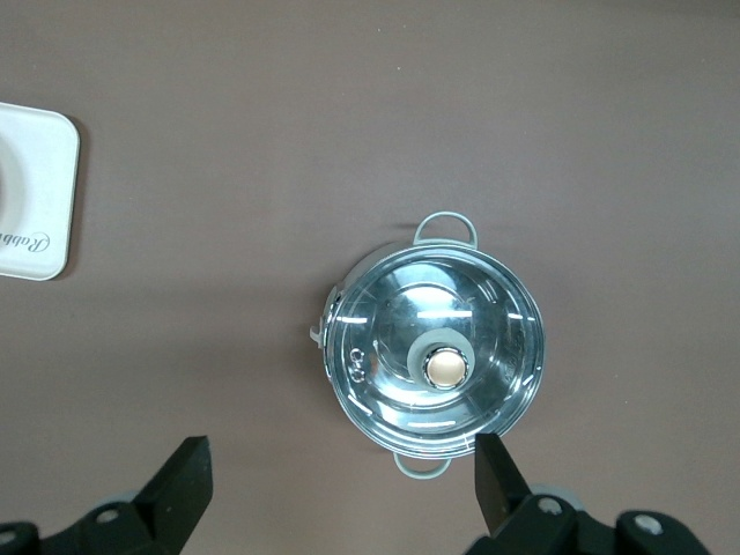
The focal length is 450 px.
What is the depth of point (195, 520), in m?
0.13
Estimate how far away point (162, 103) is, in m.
0.58
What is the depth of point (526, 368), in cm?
51.1
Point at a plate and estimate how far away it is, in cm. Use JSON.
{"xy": [39, 141], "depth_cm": 57.4}
